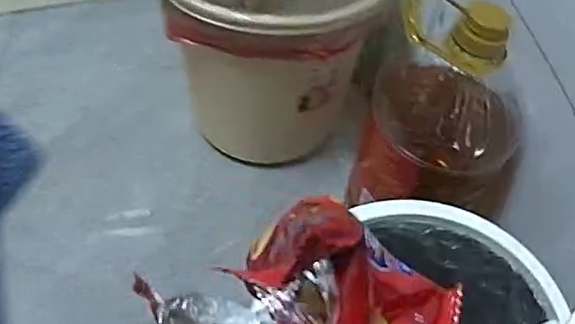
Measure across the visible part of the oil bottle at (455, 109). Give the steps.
True size: about 15.8 cm
Opposite edges: (374, 88), (521, 126)
Size in the image = sqrt((521 - 374)^2 + (126 - 88)^2) = 152 px
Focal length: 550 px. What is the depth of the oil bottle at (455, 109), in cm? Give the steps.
Depth = focal length * true size / size in the image = 550 * 15.8 / 152 = 57.2 cm
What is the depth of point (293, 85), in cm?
59.3
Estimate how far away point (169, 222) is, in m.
0.68
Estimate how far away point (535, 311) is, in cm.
41.2
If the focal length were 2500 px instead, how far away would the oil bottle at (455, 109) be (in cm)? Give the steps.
Depth = focal length * true size / size in the image = 2500 * 15.8 / 152 = 259.9 cm
